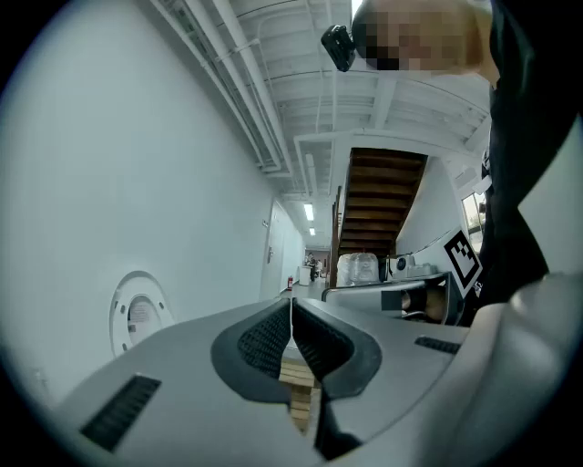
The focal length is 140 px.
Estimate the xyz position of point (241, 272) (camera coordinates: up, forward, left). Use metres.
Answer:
(-0.534, 1.704, 0.630)

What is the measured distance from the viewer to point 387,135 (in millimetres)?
1288

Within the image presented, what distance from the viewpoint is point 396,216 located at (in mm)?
2325

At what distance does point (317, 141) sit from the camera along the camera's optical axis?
1805 millimetres

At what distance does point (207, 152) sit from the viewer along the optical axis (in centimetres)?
105.2

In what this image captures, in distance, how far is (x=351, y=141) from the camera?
1.546 metres

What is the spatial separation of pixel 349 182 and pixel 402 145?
0.984 meters

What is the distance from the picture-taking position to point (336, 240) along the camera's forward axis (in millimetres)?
3117

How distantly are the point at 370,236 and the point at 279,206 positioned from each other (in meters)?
2.126

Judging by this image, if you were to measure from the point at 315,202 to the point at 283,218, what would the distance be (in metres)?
0.898

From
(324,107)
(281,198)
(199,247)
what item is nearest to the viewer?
(199,247)

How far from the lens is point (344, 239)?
2963 millimetres

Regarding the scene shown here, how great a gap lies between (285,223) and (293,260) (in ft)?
3.866

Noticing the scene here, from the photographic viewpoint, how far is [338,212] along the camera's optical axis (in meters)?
3.073

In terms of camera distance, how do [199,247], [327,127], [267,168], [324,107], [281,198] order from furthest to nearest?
[281,198] → [267,168] → [327,127] → [324,107] → [199,247]

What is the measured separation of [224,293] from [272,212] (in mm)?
1798

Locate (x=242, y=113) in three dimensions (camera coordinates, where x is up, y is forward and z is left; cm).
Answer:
(129.1, 119.4, 51.9)

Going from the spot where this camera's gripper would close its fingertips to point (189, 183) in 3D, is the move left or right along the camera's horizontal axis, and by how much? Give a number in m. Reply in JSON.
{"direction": "left", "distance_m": 0.804}

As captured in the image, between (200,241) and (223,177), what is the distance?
70.6 cm

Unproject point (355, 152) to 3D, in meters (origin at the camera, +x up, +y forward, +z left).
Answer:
(1.174, 1.784, -0.977)

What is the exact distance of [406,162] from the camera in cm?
164.7

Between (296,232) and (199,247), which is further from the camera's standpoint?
(296,232)

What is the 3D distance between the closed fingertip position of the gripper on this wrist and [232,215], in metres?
1.575

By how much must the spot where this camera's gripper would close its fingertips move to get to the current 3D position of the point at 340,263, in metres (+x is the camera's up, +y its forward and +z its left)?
(-0.512, 2.225, -0.880)

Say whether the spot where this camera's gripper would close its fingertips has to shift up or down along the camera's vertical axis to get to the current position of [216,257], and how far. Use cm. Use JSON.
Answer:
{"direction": "down", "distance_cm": 20.6}

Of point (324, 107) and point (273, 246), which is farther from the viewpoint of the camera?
point (273, 246)

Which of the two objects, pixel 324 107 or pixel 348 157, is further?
pixel 348 157
